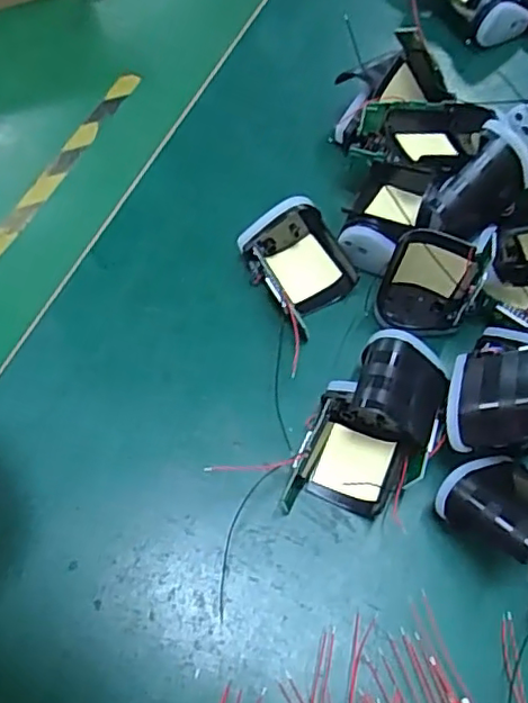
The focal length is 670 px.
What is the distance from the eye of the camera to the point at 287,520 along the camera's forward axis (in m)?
0.24

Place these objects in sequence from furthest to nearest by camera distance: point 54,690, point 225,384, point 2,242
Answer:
point 2,242
point 225,384
point 54,690

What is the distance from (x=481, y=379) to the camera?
0.790ft

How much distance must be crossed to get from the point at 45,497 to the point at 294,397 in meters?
0.10

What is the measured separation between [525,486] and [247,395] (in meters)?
0.11

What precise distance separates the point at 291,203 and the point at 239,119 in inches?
3.11

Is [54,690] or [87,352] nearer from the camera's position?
[54,690]

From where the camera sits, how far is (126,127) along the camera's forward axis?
142.4cm

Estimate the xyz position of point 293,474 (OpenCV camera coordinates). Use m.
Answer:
(0.010, 0.044, 0.237)

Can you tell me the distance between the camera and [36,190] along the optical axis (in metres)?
1.27

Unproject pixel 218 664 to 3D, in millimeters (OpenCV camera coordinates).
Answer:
(-15, 103, 214)

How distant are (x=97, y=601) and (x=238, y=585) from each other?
4.8 cm

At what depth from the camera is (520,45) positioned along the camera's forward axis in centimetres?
37.0

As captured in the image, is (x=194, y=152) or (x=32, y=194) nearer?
(x=194, y=152)

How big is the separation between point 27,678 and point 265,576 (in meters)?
0.08

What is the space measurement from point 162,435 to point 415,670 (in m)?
0.12

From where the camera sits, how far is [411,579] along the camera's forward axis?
230 mm

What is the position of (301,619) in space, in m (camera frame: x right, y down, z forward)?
(0.013, 0.091, 0.222)

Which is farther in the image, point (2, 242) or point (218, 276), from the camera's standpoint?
point (2, 242)

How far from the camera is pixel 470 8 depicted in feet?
1.21

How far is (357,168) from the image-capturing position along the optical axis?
0.30 meters

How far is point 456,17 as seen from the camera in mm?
371

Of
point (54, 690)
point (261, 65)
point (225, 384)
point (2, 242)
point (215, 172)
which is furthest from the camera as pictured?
point (2, 242)
